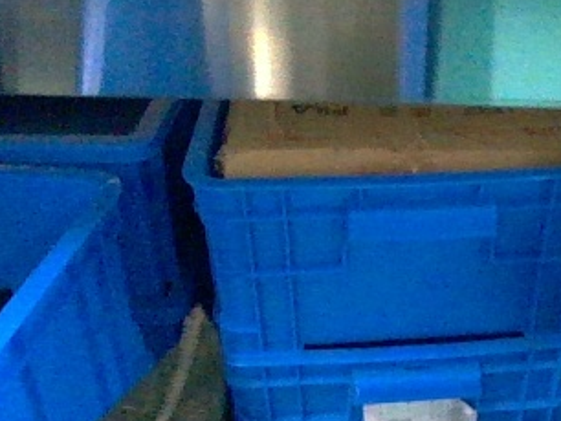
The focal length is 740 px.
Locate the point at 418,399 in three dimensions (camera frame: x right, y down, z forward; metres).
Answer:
(0.111, 0.153, 0.594)

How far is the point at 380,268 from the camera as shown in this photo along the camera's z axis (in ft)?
1.786

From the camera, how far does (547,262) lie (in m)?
0.541

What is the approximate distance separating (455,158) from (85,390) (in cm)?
29.0

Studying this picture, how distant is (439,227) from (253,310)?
6.01 inches

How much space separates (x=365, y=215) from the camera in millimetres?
506

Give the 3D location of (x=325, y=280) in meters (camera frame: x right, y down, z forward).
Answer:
(0.034, 0.052, 0.552)

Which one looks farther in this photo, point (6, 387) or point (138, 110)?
point (138, 110)

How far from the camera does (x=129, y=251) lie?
594 mm

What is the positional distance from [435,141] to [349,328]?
0.158 meters

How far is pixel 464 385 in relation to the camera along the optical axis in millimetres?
582

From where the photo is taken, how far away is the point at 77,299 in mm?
481

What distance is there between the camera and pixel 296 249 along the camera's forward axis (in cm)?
53.7

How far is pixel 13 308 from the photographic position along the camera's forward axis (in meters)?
0.428

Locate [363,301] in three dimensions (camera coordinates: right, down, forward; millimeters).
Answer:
(63, 69, 561)

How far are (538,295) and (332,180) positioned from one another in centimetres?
19.1

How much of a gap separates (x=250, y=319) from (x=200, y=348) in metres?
0.482

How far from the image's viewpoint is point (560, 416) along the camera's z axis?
24.40 inches

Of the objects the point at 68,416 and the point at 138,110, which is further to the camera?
the point at 138,110

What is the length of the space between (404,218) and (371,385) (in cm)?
15.3
